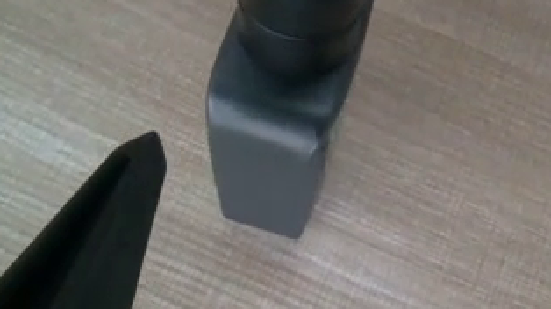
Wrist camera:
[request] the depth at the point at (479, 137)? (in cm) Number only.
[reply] 26.3
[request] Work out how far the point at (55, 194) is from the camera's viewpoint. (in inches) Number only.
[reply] 9.6
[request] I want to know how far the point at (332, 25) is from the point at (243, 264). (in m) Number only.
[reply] 0.129
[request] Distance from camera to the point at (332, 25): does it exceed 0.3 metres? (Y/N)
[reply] N
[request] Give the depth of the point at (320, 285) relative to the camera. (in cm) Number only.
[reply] 23.3
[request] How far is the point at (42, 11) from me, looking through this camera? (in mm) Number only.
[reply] 277
